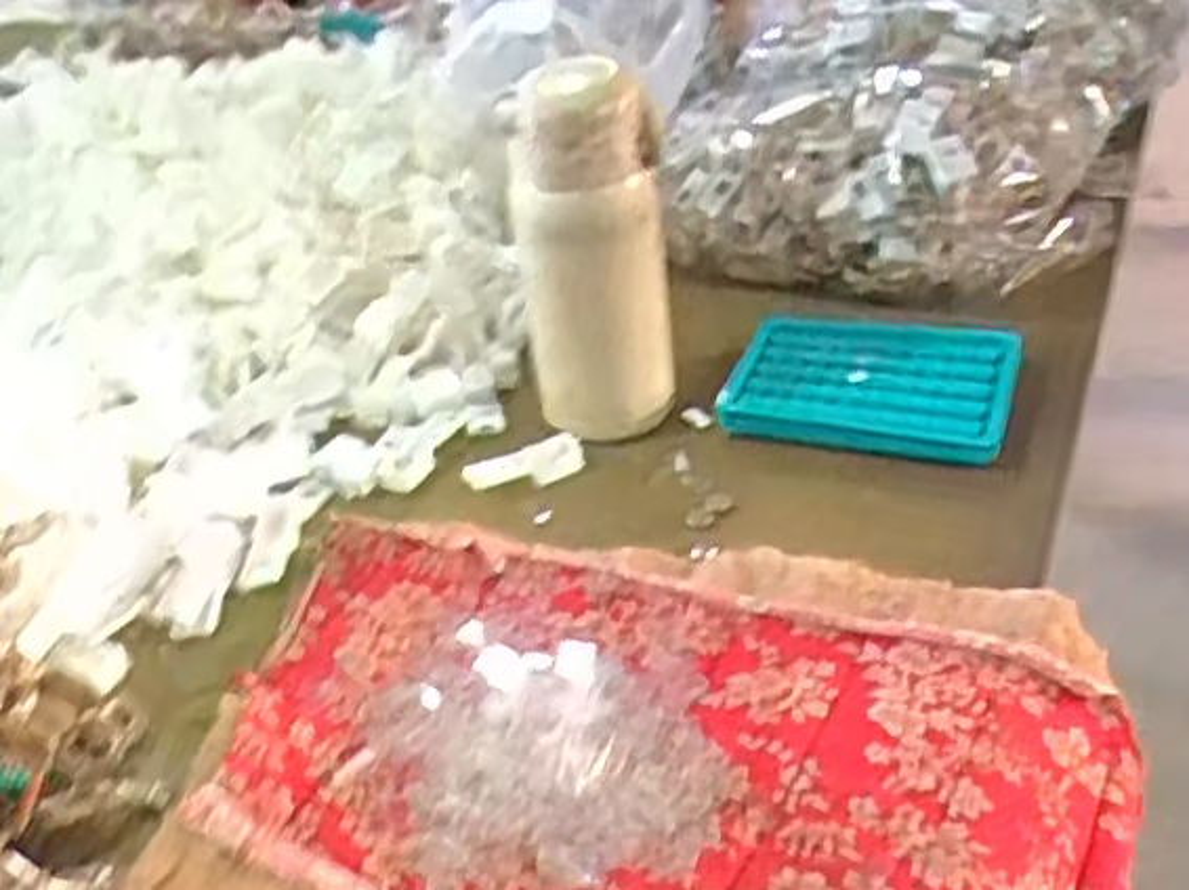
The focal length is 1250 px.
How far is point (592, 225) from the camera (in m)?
0.565
